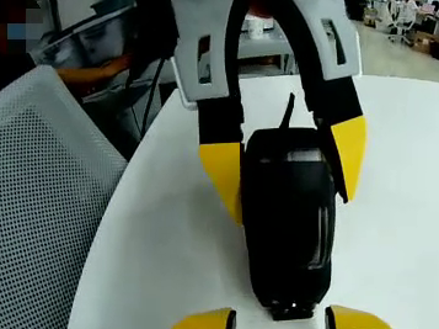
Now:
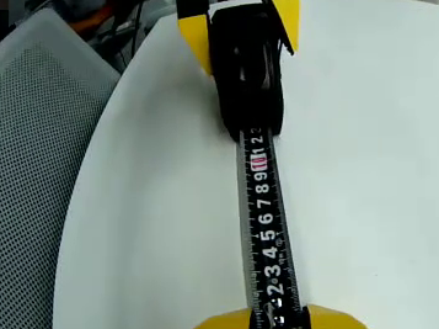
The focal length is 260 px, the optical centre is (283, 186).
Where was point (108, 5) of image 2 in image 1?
[125, 56]
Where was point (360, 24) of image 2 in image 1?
[398, 119]
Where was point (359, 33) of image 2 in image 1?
[399, 134]
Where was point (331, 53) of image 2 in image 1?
[374, 165]
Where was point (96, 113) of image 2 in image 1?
[97, 206]
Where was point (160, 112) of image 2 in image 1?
[173, 232]
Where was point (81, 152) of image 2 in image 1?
[79, 253]
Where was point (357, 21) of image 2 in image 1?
[394, 116]
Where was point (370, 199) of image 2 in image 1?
out of view
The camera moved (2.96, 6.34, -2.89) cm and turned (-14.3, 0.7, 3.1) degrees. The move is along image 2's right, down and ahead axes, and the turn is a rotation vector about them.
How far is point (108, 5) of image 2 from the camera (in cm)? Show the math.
In image 1: (125, 56)
Lens distortion: too large to triangulate
Depth by eye ≈ 73.3 cm
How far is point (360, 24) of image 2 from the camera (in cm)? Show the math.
In image 1: (398, 119)
Lens distortion: too large to triangulate
Depth by eye ≈ 31.1 cm
